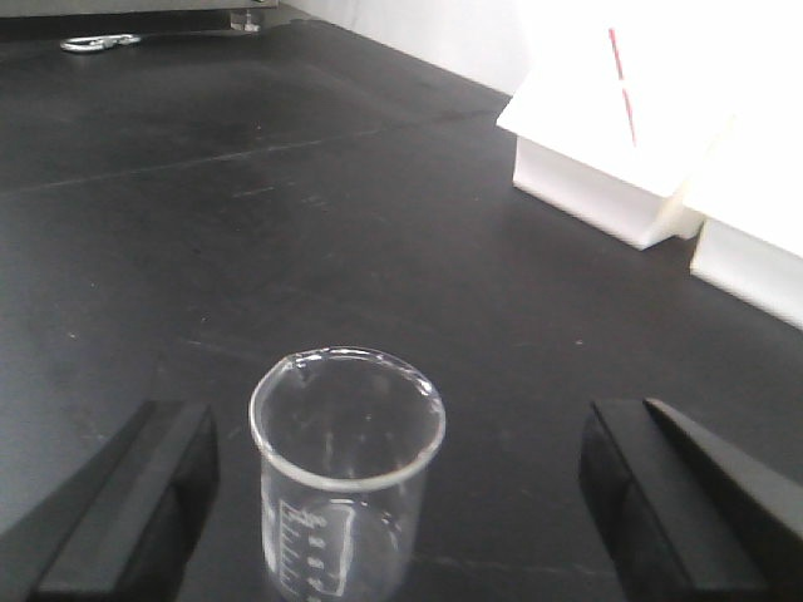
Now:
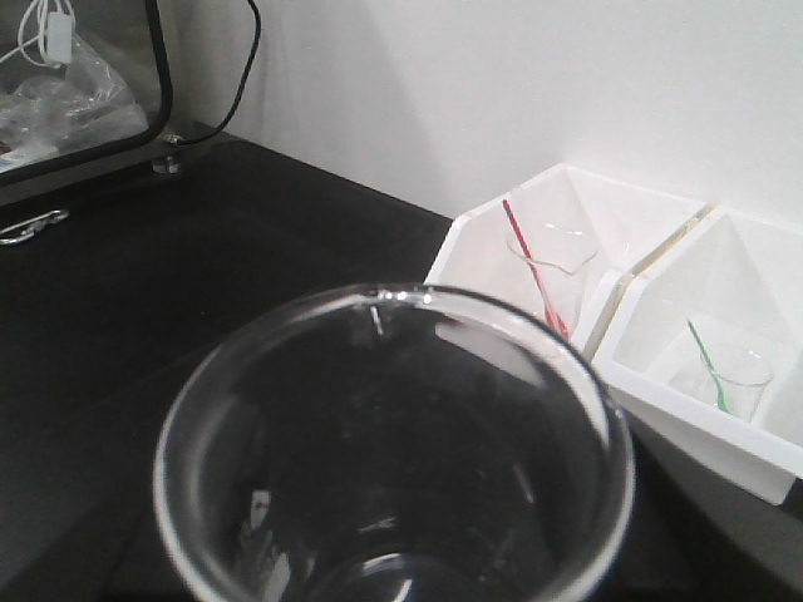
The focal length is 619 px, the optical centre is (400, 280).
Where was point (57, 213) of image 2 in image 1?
[128, 37]
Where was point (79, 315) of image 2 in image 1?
[133, 108]
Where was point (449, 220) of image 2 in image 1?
hidden
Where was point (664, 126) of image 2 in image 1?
out of view
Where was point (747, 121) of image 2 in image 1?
out of view
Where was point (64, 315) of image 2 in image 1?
[118, 106]
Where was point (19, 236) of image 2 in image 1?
[87, 45]
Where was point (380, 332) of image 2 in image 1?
moved
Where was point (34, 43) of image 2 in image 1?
out of view
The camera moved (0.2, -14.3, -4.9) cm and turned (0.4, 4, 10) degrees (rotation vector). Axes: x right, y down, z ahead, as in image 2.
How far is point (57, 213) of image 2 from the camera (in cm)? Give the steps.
In image 1: (128, 37)
Lens distortion: small
Corrected for the turn = (128, 37) rotated by (-0.4, -4, -10) degrees = (36, 90)
Parallax in y = 90 − 213 = -123 px
Pixels from centre = 90 − 280 = -190 px
Depth = (focal length × move down − pixels from centre × move ahead) ÷ parallax = (619 × (-14.3) − (-190) × (-4.9)) ÷ (-123) = (-8851.7 − 931) ÷ (-123) = -9782.7 ÷ (-123) = 79.5 cm
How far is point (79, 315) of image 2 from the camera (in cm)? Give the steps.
In image 1: (133, 108)
Lens distortion: small
Corrected for the turn = (133, 108) rotated by (-0.4, -4, -10) degrees = (54, 161)
Parallax in y = 161 − 315 = -154 px
Pixels from centre = 161 − 280 = -119 px
Depth = (focal length × move down − pixels from centre × move ahead) ÷ parallax = (619 × (-14.3) − (-119) × (-4.9)) ÷ (-154) = (-8851.7 − 583.1) ÷ (-154) = -9434.8 ÷ (-154) = 61.3 cm
